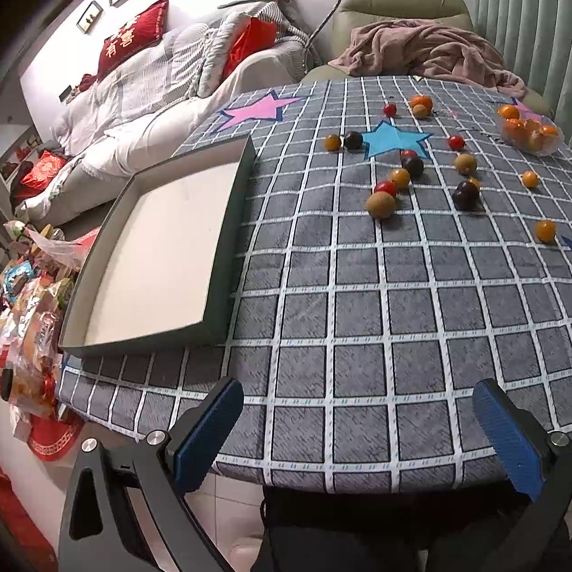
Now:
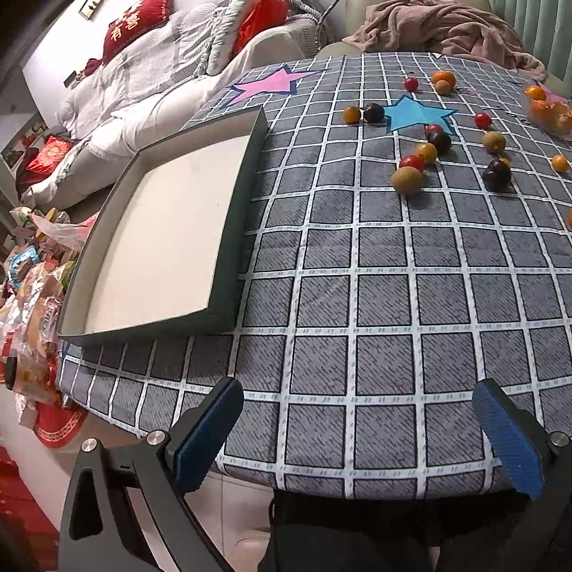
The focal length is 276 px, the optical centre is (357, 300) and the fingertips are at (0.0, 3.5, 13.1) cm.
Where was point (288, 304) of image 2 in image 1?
[273, 318]
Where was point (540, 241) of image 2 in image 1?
[506, 254]
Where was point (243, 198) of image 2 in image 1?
[233, 223]
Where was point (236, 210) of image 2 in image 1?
[227, 234]
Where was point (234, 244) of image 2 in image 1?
[225, 266]
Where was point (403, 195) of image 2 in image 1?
[377, 219]
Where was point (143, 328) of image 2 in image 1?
[143, 339]
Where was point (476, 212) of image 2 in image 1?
[445, 230]
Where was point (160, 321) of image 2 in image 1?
[159, 333]
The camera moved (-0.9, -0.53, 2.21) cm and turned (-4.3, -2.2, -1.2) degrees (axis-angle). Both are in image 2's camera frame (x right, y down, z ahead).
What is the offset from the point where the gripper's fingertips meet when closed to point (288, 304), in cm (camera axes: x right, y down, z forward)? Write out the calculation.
Match in image 1: (273, 318)
Lens distortion: small
With the camera's turn undone = (273, 318) rotated by (4.3, 2.2, 1.2) degrees = (284, 296)
Shift in y = 296 - 304 = -8 px, too small to triangulate
Estimated depth ≈ 18.1 cm
Right of the camera = (x - centre x) · depth / focal length = (288 - 357) · 18.1 / 276 = -4.5 cm
Down from the camera = (y - centre y) · depth / focal length = (304 - 300) · 18.1 / 276 = 0.3 cm
From the fingertips = (right, down, depth) - fingertips = (-4.5, 0.3, 18.1) - (0.0, 3.5, 13.1) = (-4.5, -3.2, 5.0) cm
Between the fingers? no
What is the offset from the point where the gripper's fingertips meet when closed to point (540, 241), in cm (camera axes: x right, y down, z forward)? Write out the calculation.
Match in image 1: (506, 254)
Lens distortion: too large to triangulate
Estimated depth ≈ 19.3 cm
Right of the camera ≈ 15.5 cm
Down from the camera ≈ -5.0 cm
From the fingertips = (right, down, depth) - fingertips = (15.5, -5.0, 19.3) - (0.0, 3.5, 13.1) = (15.5, -8.5, 6.2) cm
Between the fingers? no
